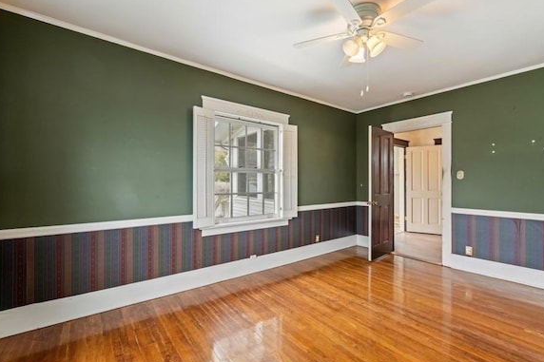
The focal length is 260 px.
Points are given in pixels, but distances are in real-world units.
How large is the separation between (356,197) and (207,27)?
12.9 ft

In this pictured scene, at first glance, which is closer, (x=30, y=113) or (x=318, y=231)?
(x=30, y=113)

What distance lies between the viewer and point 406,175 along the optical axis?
6.43m

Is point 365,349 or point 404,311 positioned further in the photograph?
point 404,311

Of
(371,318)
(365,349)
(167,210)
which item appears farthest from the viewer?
(167,210)

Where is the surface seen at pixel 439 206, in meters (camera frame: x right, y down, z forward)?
(3.92, 0.60, 5.91)

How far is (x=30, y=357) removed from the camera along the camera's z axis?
6.13 feet

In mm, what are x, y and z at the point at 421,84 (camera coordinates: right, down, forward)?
(2146, -1389, 3633)

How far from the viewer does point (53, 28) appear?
2.33m

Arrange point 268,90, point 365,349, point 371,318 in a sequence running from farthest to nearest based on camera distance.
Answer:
1. point 268,90
2. point 371,318
3. point 365,349

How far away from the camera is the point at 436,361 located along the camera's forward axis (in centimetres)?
177

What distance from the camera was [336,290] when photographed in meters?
2.96

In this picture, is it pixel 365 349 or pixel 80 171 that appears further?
pixel 80 171

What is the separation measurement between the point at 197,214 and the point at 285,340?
1658 millimetres

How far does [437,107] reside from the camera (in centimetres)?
394

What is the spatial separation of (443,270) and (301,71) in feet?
11.1

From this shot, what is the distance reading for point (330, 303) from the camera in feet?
8.66

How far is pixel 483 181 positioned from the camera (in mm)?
3484

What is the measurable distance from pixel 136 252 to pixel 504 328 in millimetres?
3490

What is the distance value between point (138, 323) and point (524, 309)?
3693mm

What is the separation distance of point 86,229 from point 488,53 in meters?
4.52

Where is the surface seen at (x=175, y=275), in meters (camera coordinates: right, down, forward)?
(-1.09, 1.07, 2.92)

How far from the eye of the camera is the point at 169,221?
2896 millimetres
